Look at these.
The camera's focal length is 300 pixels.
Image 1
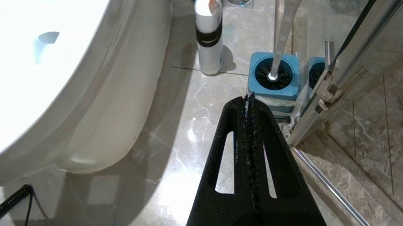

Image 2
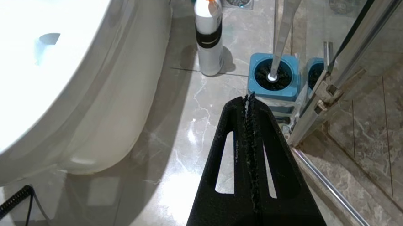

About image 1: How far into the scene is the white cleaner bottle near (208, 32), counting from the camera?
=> about 0.649 metres
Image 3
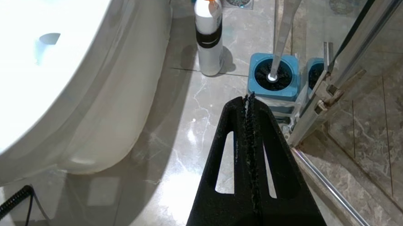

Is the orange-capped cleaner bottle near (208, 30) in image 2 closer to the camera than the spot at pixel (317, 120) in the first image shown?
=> no
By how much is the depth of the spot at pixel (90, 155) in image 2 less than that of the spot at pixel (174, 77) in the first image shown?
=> 0.211 metres
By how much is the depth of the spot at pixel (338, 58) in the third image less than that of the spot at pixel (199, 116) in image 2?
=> 0.379 metres
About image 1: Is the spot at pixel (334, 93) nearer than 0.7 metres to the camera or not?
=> yes
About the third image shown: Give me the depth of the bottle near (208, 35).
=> about 0.658 metres
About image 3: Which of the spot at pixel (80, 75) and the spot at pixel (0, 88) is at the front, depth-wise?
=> the spot at pixel (80, 75)
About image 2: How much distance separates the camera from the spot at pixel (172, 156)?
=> about 0.720 metres
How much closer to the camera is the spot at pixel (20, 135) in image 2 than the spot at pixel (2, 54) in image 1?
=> 0.234 metres
